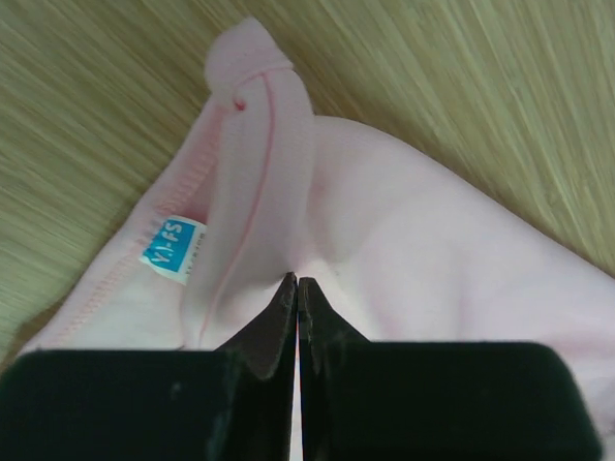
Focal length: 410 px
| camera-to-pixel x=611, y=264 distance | 0.225 m. |
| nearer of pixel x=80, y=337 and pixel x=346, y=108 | Pixel x=346, y=108. |
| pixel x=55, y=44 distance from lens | 0.110 m. |
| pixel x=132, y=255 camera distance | 0.148 m. |
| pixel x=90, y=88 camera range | 0.118 m. |
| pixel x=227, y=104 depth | 0.124 m. |
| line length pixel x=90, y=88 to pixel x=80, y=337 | 0.103 m. |
